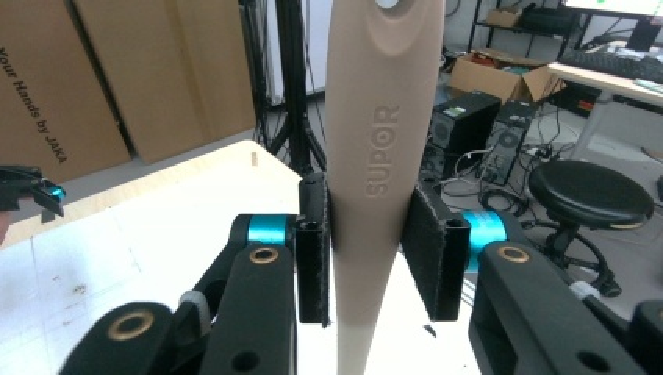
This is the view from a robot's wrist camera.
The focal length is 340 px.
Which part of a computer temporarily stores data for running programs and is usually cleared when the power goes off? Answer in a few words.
Random-access memory (RAM)
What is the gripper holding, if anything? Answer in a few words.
A beige utensil handle
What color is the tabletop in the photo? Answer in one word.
White
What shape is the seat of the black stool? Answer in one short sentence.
The seat is round.
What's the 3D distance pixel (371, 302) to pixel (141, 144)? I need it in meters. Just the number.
2.044
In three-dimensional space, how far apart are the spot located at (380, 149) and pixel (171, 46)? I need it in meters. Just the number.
1.978
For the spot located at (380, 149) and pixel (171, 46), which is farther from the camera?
pixel (171, 46)
